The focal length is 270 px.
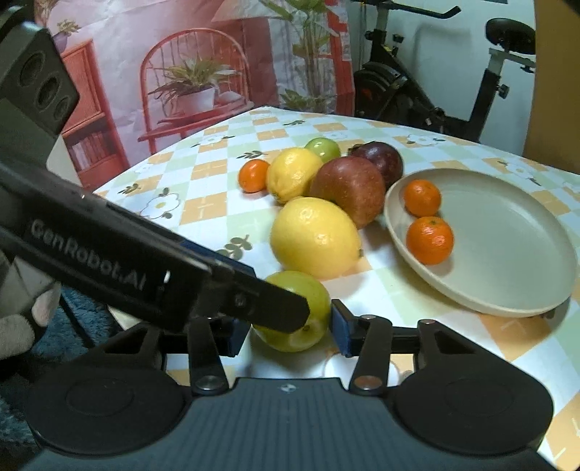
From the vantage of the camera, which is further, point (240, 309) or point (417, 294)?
point (417, 294)

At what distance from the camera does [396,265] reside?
0.200 meters

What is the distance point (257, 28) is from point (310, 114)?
59.0 cm

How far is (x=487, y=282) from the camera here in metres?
0.166

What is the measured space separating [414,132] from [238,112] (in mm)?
748

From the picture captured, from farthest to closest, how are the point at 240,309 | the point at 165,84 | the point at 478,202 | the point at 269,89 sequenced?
the point at 269,89
the point at 165,84
the point at 478,202
the point at 240,309

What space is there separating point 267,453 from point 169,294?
48mm

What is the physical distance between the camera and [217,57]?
0.807m

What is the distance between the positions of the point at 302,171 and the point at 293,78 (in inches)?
37.75

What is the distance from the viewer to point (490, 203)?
0.234m

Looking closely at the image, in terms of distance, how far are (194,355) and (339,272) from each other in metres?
0.129

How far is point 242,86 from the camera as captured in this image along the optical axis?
0.919 m

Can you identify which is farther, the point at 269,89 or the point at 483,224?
the point at 269,89

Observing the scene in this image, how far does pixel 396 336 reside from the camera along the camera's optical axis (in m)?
0.087

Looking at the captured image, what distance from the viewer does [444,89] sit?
103.5 cm

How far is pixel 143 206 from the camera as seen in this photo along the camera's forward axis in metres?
0.326

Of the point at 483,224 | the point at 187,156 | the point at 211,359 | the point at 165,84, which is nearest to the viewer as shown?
the point at 211,359

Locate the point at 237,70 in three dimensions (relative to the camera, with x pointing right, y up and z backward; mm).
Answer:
(-193, 638, -872)

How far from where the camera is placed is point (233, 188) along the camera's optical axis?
0.328 meters

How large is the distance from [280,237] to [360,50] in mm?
1592

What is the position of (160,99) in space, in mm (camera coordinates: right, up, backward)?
(-459, 496, -795)

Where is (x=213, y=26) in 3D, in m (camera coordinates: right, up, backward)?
(-0.271, 0.761, -0.723)

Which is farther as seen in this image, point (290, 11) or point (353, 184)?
point (290, 11)
